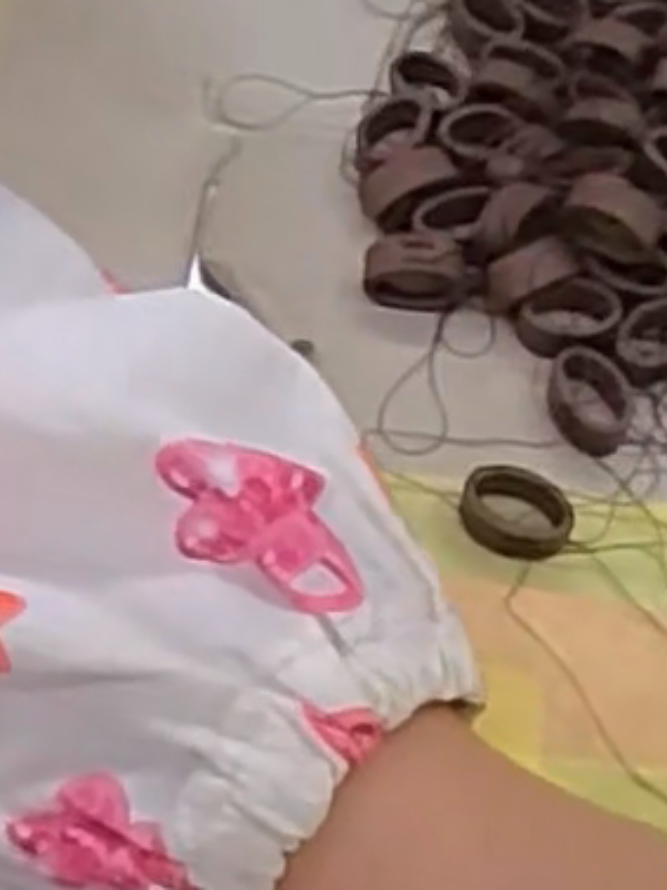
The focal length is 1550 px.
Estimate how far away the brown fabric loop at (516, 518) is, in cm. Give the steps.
Endpoints: (457, 512), (574, 512)
Actual size ≈ 2.2 cm
Size in pixels = 574 − 457 = 117 px
Depth = focal length × actual size ÷ size in pixels = 1550 × 2.2 ÷ 117 = 29.1 cm
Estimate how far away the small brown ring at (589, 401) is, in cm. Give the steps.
Endpoints: (587, 347), (587, 455)
Actual size ≈ 2.2 cm
Size in pixels = 455 − 347 = 108 px
Depth = focal length × actual size ÷ size in pixels = 1550 × 2.2 ÷ 108 = 31.6 cm
